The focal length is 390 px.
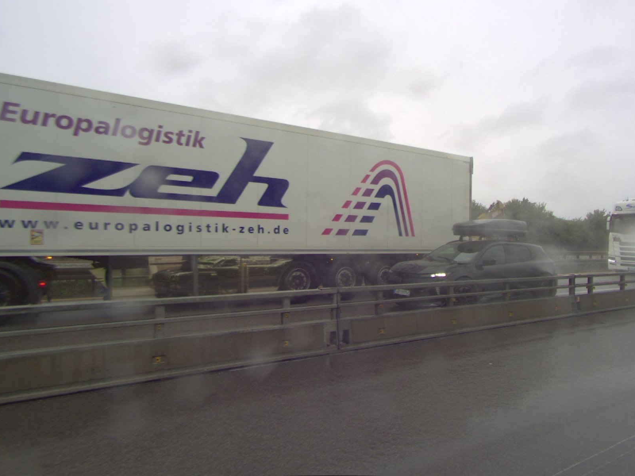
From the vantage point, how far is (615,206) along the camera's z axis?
19980 mm

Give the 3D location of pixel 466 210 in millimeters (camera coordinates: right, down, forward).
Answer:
(4602, -814, 11829)

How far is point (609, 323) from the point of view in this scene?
27.8 feet

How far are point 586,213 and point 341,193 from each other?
79303 mm

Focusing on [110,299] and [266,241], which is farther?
[266,241]

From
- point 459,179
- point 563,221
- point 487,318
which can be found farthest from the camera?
point 563,221

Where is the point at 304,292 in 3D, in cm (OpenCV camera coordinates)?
(-15, 67, 509)

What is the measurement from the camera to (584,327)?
853 centimetres

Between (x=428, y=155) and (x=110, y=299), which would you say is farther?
(x=428, y=155)

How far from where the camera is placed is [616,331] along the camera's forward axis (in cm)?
916

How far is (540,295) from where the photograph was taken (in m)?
7.75

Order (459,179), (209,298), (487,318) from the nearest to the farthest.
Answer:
1. (209,298)
2. (487,318)
3. (459,179)

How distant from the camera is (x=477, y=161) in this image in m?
12.1

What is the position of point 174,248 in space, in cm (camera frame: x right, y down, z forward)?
(-280, 21, 784)

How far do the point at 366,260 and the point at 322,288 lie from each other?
4.94 m

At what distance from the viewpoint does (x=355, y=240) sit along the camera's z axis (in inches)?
391

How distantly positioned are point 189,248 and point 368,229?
4.42 metres

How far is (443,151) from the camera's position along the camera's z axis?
37.3 ft

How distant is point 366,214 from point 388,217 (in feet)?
2.16

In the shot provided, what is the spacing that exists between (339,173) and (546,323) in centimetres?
545

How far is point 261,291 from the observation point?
489 cm

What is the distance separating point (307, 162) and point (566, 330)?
22.6 ft

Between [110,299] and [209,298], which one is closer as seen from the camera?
[110,299]
